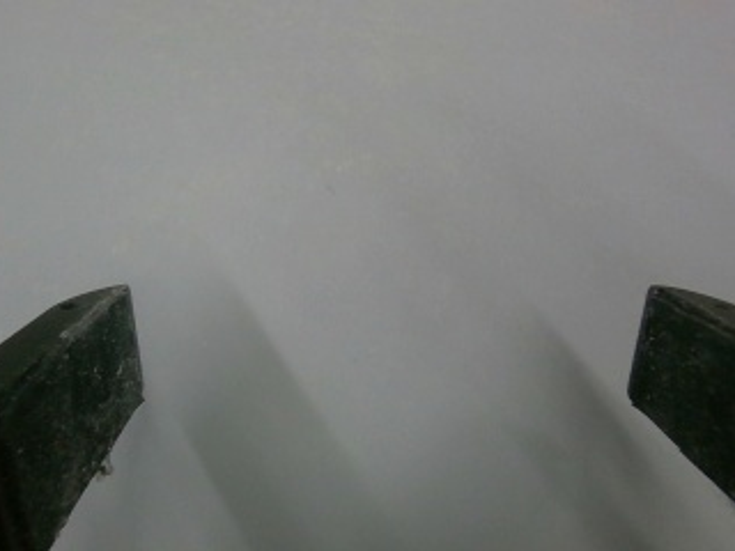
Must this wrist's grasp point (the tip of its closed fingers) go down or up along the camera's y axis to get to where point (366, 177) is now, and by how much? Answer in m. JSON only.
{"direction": "up", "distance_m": 0.032}

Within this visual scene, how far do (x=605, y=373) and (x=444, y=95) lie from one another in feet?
0.275

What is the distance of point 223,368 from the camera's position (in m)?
0.110

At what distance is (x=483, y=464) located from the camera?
4.05 inches

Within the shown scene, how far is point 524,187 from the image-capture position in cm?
12.9

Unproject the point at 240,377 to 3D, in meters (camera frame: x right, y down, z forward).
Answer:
(-0.028, 0.023, 0.109)

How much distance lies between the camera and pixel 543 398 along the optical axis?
108 millimetres

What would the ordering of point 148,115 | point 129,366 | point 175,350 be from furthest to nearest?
1. point 148,115
2. point 175,350
3. point 129,366

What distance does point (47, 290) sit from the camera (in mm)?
117

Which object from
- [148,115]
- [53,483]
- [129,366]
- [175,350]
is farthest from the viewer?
[148,115]

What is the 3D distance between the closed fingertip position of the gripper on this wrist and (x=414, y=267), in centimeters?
1.4

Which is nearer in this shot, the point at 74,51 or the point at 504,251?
the point at 504,251

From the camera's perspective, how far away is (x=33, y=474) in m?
0.062

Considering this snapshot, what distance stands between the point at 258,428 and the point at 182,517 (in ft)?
0.074

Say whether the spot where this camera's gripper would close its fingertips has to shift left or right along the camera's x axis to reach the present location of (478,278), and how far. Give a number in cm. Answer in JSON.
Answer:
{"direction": "right", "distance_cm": 2.3}

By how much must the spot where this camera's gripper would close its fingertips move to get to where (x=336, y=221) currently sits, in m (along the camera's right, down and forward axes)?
(-0.011, -0.020, 0.012)

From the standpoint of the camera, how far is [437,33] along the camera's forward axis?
151mm

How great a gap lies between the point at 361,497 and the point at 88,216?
9.6 cm

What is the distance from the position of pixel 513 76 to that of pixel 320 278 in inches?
3.23

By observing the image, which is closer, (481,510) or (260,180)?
(481,510)

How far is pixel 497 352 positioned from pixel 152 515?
80mm

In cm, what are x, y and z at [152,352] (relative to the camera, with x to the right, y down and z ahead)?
(-4.9, 1.7, 11.1)

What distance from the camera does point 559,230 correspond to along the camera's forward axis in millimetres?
124

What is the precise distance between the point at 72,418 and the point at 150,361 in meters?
0.041

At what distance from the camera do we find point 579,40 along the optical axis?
0.150 m

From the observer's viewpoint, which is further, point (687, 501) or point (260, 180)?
point (260, 180)

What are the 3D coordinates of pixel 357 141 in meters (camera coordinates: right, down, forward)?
(-0.003, -0.036, 0.134)
